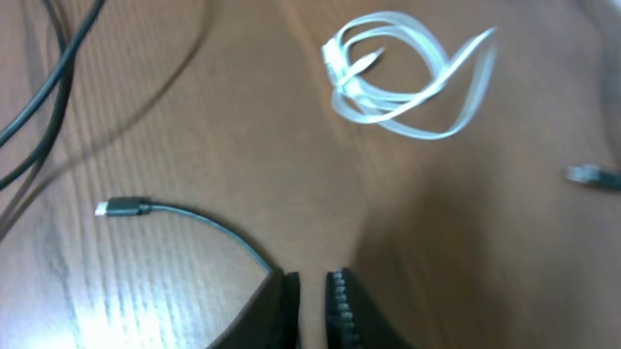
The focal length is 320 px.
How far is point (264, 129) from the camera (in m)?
0.231
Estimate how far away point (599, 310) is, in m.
0.220
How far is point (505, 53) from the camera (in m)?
0.288
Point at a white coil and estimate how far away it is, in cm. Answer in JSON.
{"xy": [382, 105], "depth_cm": 25.1}
